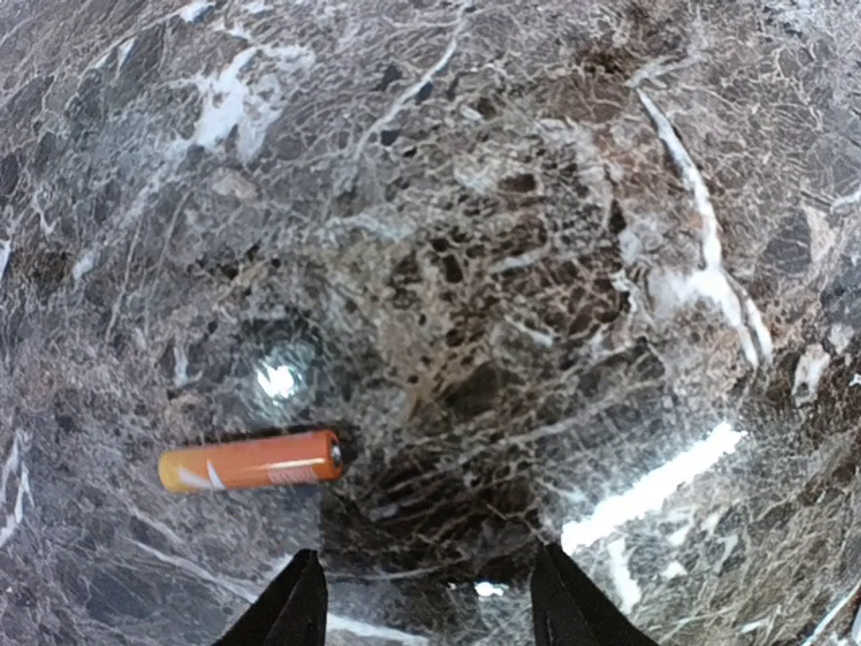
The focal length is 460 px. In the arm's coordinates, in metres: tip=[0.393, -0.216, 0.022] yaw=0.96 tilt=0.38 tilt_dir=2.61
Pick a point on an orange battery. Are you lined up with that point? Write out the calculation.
Orange battery: at (253, 463)
Going straight down, the gripper lands at: (430, 554)
Error right in the picture ~ -0.038 m
Error up in the picture ~ 0.025 m
Picture right, in the arm's axes = (cos(yaw), sin(yaw)) = (cos(0.96), sin(0.96)) = (0.574, 0.819)
Picture up, in the arm's axes = (-sin(yaw), cos(yaw)) = (-0.819, 0.574)
Move = error right * picture right + error up * picture up = -0.038 * (0.574, 0.819) + 0.025 * (-0.819, 0.574) = (-0.042, -0.017) m
Goal = tip + move = (0.393, -0.216) + (-0.042, -0.017) = (0.351, -0.233) m
Distance to move = sqrt((-0.042)**2 + (-0.017)**2) = 0.045 m
Lined up (within 0.02 m)? 0.045 >= 0.02, so no
